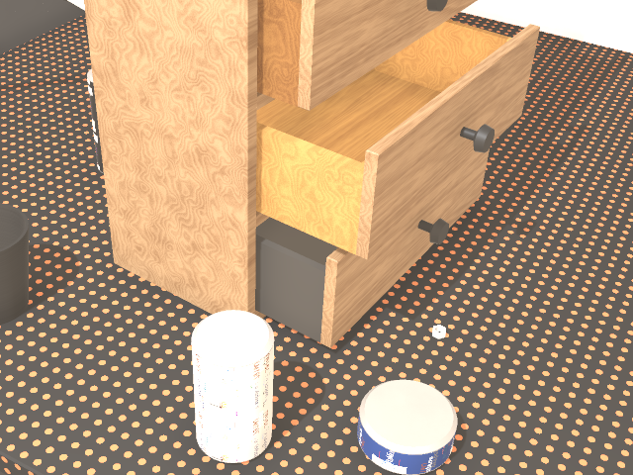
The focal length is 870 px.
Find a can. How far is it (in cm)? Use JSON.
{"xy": [232, 385], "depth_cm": 68.1}
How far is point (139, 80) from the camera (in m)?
0.78
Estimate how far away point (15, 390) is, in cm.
79.7
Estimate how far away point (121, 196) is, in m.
0.89
